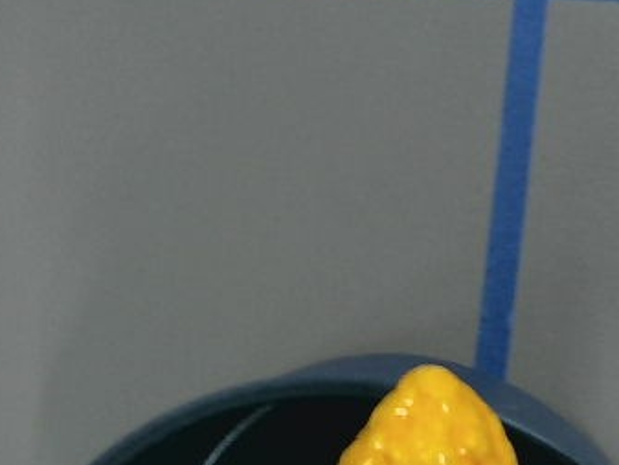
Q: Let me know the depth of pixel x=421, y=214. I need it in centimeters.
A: Roughly 26.2 cm.
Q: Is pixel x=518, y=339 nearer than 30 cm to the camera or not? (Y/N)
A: Y.
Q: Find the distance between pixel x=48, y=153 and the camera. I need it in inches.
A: Roughly 11.4 in.
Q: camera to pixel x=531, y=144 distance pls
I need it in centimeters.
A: Roughly 25.5 cm.
